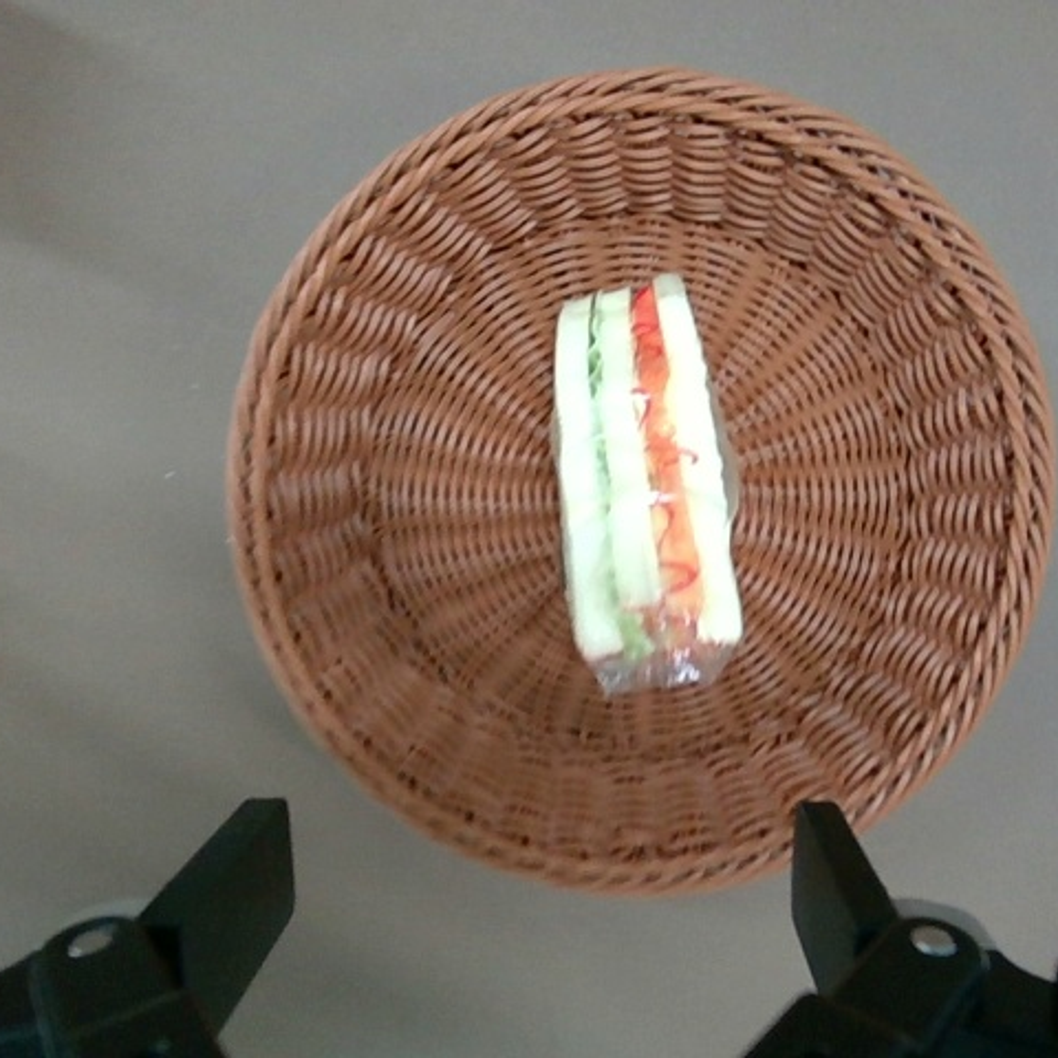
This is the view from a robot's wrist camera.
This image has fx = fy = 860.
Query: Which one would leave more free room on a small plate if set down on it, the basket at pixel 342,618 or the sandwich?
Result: The sandwich.
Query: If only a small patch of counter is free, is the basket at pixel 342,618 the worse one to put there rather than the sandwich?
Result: Yes.
